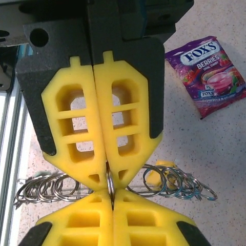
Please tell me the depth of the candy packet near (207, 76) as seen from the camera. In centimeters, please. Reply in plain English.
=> It's roughly 42.4 cm from the lens.
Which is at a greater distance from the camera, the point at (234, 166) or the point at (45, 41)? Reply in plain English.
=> The point at (234, 166) is deeper.
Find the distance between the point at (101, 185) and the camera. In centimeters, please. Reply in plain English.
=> The camera is 9.1 cm from the point at (101, 185).
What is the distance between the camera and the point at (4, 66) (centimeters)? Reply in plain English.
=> Depth: 37.7 cm.
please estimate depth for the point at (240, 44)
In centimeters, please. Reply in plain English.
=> 49.5 cm or so.
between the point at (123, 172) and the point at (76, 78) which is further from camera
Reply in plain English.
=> The point at (123, 172) lies farther out.
